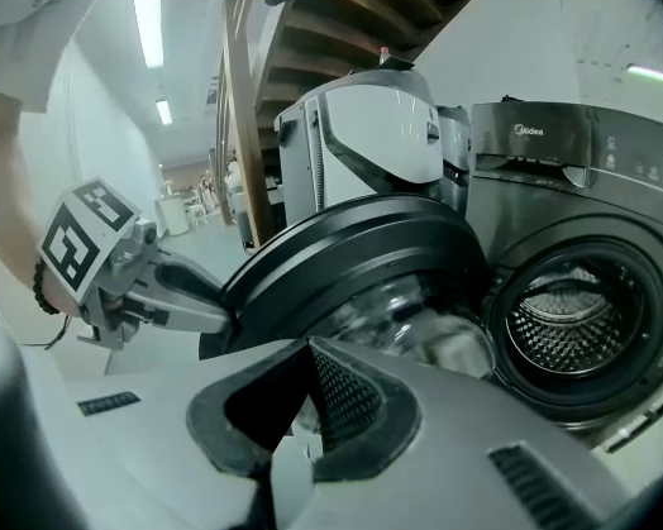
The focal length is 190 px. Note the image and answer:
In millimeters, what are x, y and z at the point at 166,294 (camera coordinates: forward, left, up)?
(131, 142, -29)

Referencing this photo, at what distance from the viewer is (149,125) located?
2.089m

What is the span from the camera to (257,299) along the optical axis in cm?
15.7

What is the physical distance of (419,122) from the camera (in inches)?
20.02

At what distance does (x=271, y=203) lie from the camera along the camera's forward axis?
1.615 meters

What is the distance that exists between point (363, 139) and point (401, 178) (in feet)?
0.561

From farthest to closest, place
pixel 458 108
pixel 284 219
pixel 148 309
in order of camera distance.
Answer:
1. pixel 284 219
2. pixel 458 108
3. pixel 148 309

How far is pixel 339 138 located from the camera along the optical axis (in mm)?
560

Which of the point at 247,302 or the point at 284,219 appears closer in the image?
the point at 247,302

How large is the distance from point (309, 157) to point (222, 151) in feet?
6.869

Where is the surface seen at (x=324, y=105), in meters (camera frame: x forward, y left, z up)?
(0.533, 0.011, 0.550)

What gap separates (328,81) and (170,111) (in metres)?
3.094

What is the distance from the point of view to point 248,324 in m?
0.166

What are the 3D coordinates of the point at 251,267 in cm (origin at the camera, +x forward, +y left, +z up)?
(15.9, 7.0, -0.3)

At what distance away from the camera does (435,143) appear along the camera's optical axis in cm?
60.6

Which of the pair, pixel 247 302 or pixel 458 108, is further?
pixel 458 108

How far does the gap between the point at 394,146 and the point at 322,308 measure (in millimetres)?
568

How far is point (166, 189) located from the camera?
268.3cm

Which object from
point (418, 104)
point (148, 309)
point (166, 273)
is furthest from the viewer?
point (418, 104)

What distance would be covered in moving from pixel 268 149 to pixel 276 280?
6.227ft

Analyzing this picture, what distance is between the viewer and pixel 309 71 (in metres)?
0.929

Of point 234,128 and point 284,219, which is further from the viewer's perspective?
point 284,219

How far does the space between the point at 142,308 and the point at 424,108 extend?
83.9cm
